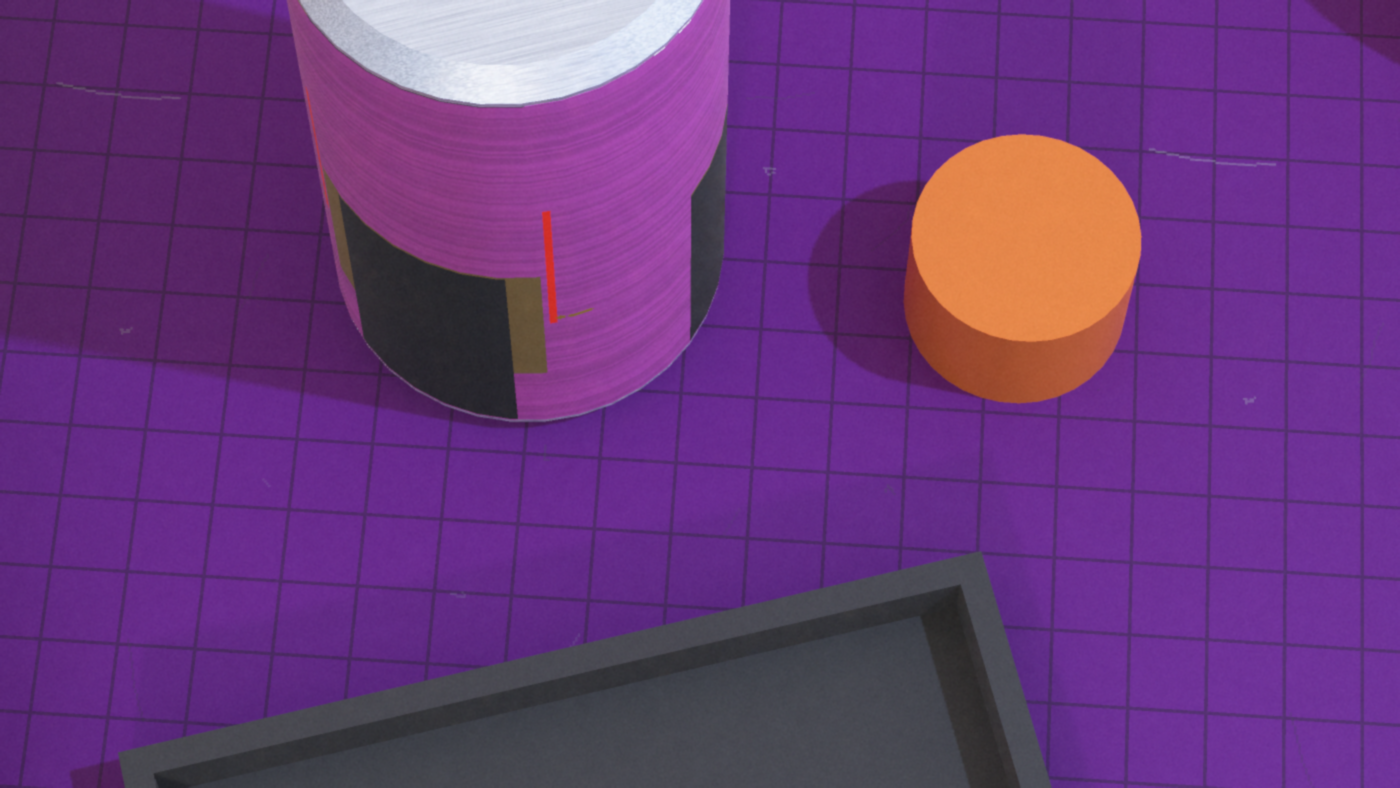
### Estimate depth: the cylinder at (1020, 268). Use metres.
0.650 meters

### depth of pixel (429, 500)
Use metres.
0.661 meters

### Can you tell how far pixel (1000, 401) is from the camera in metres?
0.668 meters

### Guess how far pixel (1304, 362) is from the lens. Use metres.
0.671 meters

